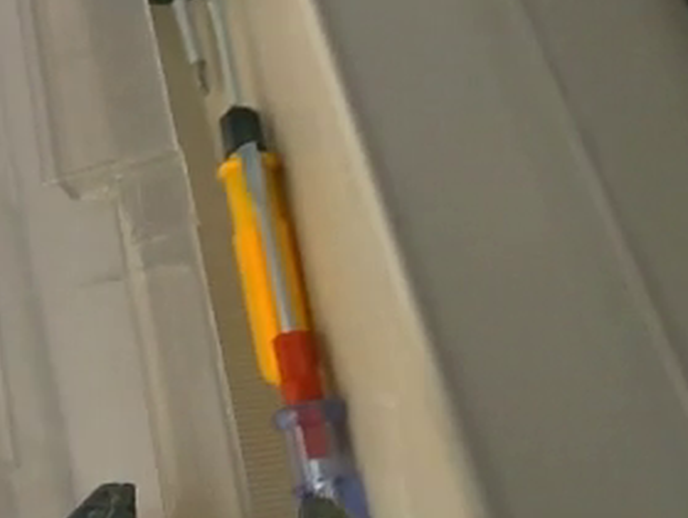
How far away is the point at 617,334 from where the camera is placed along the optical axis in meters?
0.164

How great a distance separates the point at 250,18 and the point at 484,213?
0.183m

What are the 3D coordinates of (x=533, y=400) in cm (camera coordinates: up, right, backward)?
(-2.2, 2.9, -15.1)

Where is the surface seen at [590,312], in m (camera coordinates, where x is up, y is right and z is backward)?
(-0.009, 0.040, -0.164)

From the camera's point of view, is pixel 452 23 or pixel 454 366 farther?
pixel 452 23

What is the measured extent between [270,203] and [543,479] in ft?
0.565

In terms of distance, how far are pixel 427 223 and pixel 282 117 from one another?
14.9 centimetres

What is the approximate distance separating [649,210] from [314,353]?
0.420 feet

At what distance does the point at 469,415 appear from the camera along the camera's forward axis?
146 millimetres

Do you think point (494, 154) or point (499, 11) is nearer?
point (494, 154)

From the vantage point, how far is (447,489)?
0.476 ft

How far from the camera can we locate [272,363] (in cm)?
28.9

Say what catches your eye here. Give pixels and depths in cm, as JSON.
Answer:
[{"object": "screwdrivers", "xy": [265, 252], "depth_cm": 29.6}]

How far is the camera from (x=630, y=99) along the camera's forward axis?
7.70 inches

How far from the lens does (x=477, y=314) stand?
156mm

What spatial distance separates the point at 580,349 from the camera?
0.159 m

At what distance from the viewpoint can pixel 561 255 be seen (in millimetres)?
169

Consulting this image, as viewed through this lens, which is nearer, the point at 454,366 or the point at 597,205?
the point at 454,366
